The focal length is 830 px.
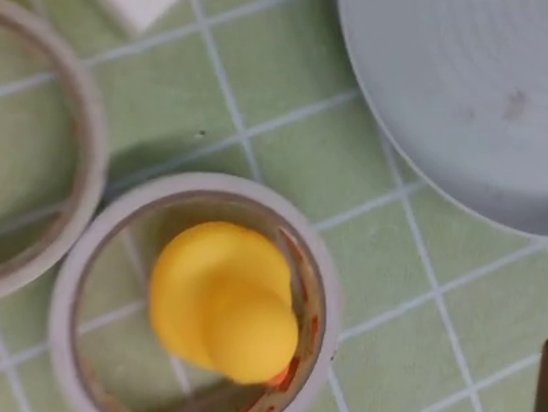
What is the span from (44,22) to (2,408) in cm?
13.7

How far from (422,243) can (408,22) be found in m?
0.088

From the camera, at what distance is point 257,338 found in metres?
0.271

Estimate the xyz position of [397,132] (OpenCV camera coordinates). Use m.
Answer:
(0.048, -0.029, 0.321)

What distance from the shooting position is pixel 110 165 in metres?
0.303

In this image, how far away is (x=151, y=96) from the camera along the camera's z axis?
30.5cm

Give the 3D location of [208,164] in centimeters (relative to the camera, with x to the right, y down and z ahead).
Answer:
(-2.5, -1.6, 31.1)

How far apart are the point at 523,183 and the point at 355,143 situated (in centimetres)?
7.2

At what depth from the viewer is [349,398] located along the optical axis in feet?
1.092

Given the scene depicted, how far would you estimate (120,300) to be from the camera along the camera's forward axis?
308mm

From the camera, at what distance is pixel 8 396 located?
11.74 inches

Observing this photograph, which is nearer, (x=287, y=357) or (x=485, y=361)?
(x=287, y=357)

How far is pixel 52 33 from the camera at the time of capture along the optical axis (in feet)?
0.960

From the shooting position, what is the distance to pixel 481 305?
344mm

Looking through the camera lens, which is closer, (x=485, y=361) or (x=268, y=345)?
(x=268, y=345)

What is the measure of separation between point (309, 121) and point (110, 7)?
8.6cm

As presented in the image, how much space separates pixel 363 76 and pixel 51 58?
113 mm

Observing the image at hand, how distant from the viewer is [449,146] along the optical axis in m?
0.329

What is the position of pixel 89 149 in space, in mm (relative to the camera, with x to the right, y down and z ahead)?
(-65, -20, 292)

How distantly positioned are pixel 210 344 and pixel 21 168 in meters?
0.092
